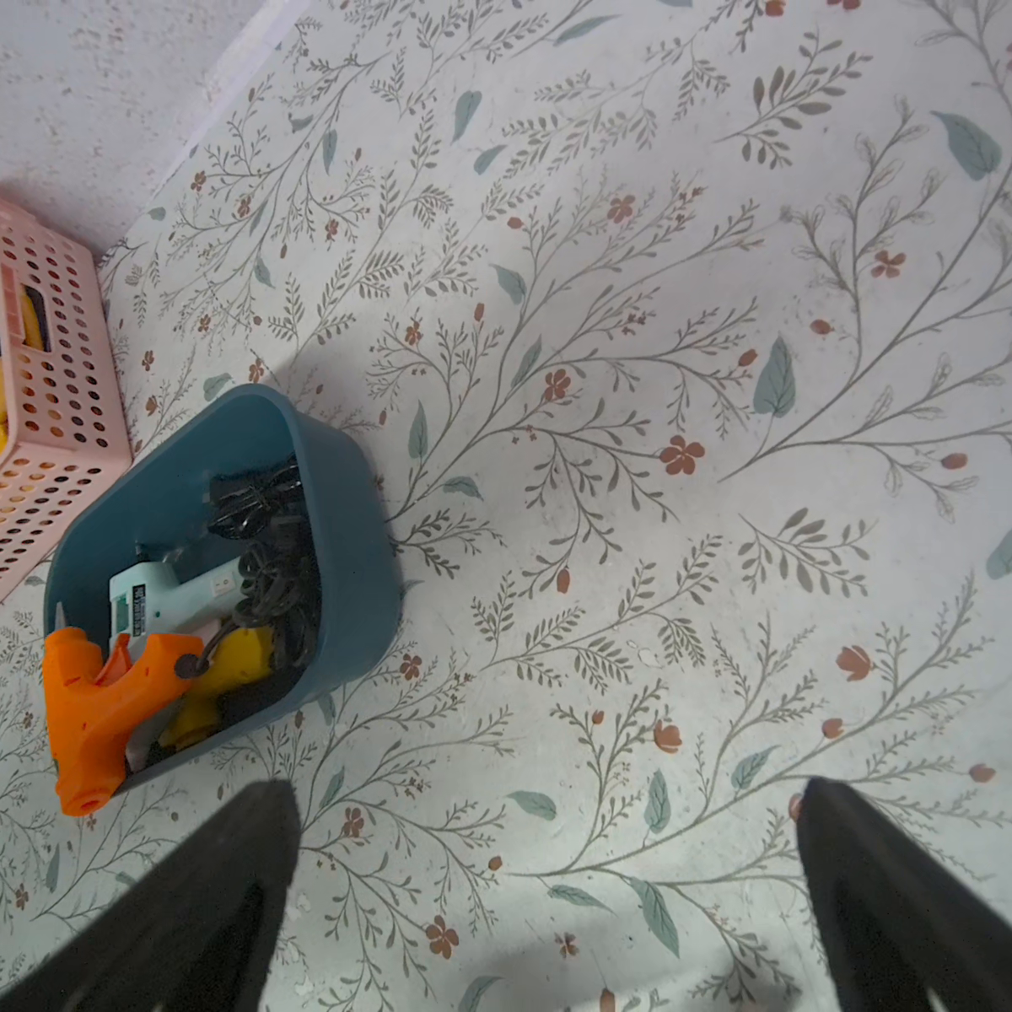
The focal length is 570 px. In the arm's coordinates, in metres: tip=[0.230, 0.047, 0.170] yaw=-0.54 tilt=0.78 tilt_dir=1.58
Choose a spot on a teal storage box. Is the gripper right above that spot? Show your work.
Teal storage box: at (246, 433)
Going straight down, the gripper lands at: (730, 691)
Offset right in the image ≈ -0.269 m
Offset up in the image ≈ 0.127 m
Image right, in the arm's axes = (cos(yaw), sin(yaw)) = (cos(-0.54), sin(-0.54)) = (0.858, -0.514)
Image up, in the arm's axes = (-sin(yaw), cos(yaw)) = (0.514, 0.858)
Move = offset right × image right + offset up × image up = -0.269 × (0.858, -0.514) + 0.127 × (0.514, 0.858) = (-0.166, 0.247) m
New position = tip + move = (0.230, 0.047) + (-0.166, 0.247) = (0.064, 0.294) m
Distance to move = √((-0.166)² + 0.247²) = 0.298 m
Lined up (within 0.02 m)? 0.298 ≥ 0.02, so no
